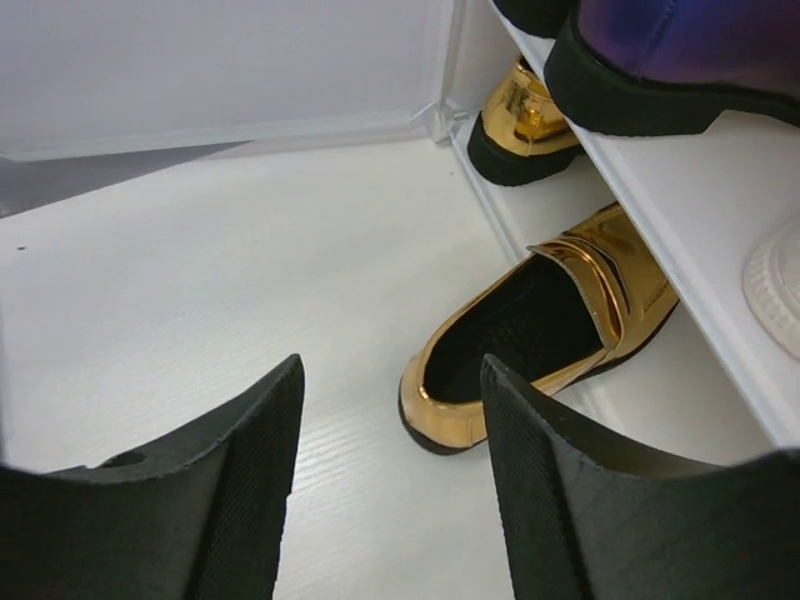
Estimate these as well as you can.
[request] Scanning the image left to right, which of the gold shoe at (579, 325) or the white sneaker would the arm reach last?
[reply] the white sneaker
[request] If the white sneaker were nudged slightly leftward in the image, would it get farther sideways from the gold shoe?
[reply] no
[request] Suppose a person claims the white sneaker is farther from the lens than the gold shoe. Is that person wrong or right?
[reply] wrong
